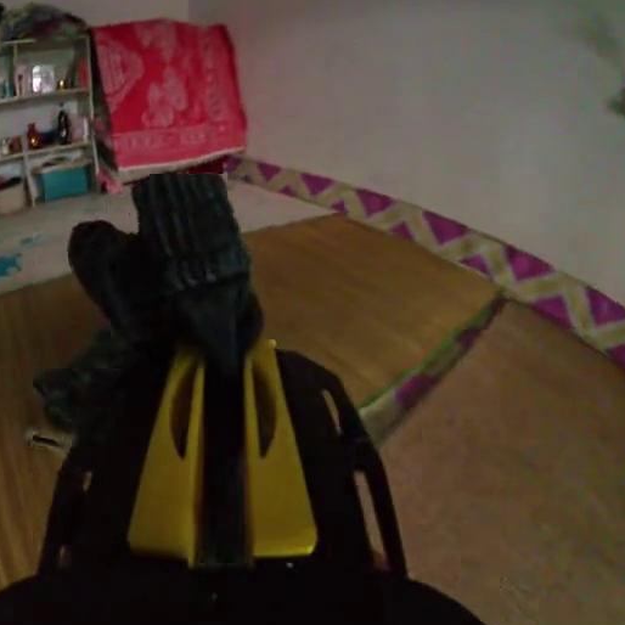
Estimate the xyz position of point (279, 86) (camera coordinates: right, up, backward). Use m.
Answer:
(-0.152, 1.560, -2.107)

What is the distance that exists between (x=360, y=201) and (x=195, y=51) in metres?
1.644

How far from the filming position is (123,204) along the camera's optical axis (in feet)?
6.116

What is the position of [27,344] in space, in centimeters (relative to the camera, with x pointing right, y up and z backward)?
(-77.7, -8.0, -71.8)

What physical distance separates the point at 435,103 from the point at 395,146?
0.331 meters

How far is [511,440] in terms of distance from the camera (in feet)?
2.586

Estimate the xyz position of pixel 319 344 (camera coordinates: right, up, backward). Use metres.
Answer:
(0.020, -0.089, -0.960)

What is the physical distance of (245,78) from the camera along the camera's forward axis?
2.248 m

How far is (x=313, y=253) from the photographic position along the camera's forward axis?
1.506 meters

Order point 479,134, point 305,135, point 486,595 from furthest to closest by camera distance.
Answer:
point 305,135, point 479,134, point 486,595

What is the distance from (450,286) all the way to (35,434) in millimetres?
1544

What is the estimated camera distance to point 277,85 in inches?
83.06

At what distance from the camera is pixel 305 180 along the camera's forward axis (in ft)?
7.461

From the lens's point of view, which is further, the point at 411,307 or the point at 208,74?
the point at 208,74

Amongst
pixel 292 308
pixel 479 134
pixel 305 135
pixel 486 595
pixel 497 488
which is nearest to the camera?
pixel 486 595

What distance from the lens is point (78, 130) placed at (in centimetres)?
188.3

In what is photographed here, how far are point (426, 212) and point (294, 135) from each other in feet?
3.371

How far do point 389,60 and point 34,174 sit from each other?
2.432 meters

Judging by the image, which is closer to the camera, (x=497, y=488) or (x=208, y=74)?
(x=497, y=488)

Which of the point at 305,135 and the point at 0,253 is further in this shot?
the point at 305,135

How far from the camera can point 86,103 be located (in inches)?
72.10

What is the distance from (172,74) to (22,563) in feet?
8.945

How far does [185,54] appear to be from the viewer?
1975mm
